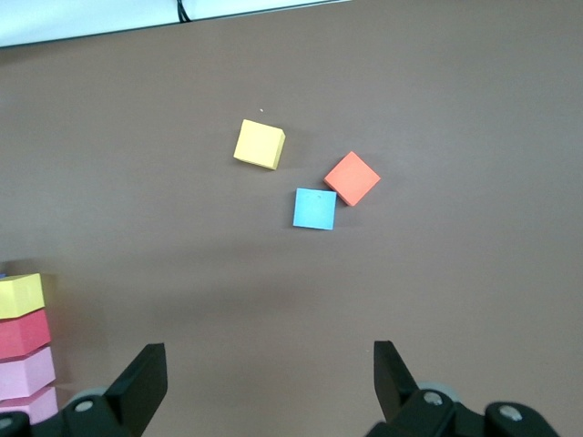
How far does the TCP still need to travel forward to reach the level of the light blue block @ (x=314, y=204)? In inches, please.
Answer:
15.2 in
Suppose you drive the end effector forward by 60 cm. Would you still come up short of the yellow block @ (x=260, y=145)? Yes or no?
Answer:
No
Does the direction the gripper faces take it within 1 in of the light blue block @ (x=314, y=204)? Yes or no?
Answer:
No
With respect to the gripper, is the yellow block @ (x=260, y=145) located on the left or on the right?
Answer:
Left
